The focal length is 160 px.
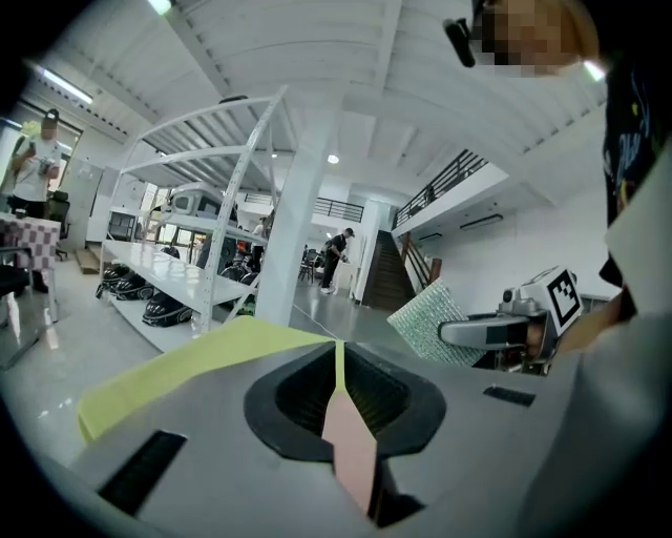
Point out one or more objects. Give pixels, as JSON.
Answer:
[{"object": "plate", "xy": [349, 441]}]

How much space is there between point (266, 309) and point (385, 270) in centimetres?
357.5

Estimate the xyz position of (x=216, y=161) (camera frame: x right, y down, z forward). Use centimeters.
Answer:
(-81.0, -69.4, 76.8)

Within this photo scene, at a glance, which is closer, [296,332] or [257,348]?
[257,348]

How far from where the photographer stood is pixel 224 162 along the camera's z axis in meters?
0.790

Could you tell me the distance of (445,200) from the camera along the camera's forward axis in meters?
2.959

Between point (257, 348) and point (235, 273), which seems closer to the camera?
point (257, 348)

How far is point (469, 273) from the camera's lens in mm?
3213

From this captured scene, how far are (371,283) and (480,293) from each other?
2512 millimetres

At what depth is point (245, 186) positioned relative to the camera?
1.165 metres

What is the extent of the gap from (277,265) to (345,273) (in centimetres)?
294.9

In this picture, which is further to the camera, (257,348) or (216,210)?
(216,210)

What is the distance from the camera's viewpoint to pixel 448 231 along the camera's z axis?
13.713 feet

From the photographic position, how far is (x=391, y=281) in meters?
3.908

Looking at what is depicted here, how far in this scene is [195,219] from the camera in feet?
2.099

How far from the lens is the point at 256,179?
3.302ft

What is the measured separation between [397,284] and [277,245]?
3.410 meters

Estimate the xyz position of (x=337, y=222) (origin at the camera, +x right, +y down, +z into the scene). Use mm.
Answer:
(-97, -1618, 5612)
